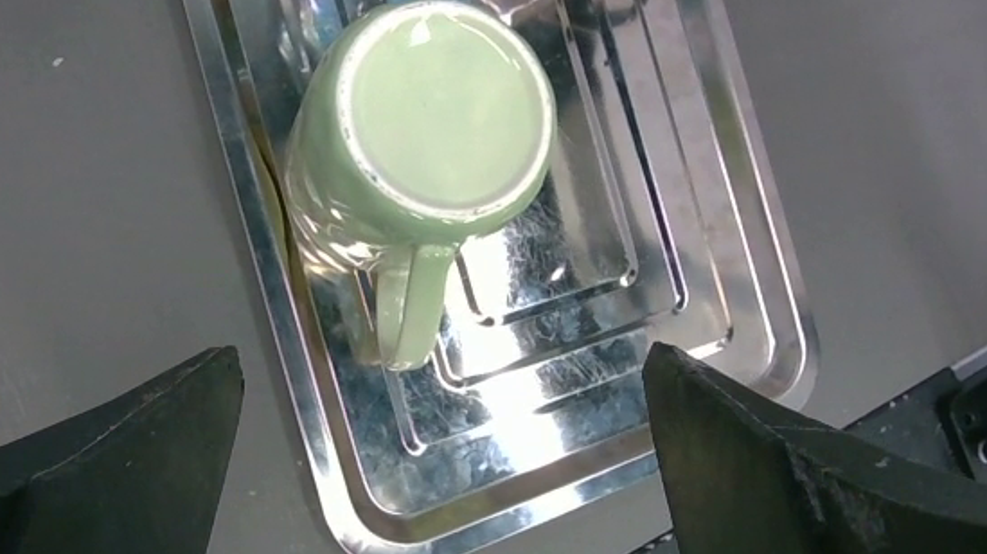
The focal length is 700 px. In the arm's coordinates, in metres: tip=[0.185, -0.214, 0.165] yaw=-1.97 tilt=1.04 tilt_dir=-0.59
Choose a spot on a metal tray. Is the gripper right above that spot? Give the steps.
Metal tray: pixel (651, 238)
Where the gripper would land: (330, 370)
Error right in the image ≈ 0.154 m
Error up in the image ≈ 0.064 m
Image right, in the arm's axes = (cos(yaw), sin(yaw)) = (cos(-1.97), sin(-1.97)) = (-0.389, -0.921)
Image up, in the arm's axes = (-sin(yaw), cos(yaw)) = (0.921, -0.389)
Move = error right · image right + error up · image up = 0.154 · (-0.389, -0.921) + 0.064 · (0.921, -0.389) = (-0.001, -0.167) m
Target = tip + move = (0.185, -0.214) + (-0.001, -0.167) = (0.184, -0.381) m
Length of the move = √((-0.001)² + (-0.167)²) = 0.167 m
Lined up (within 0.02 m)? 0.167 ≥ 0.02, so no
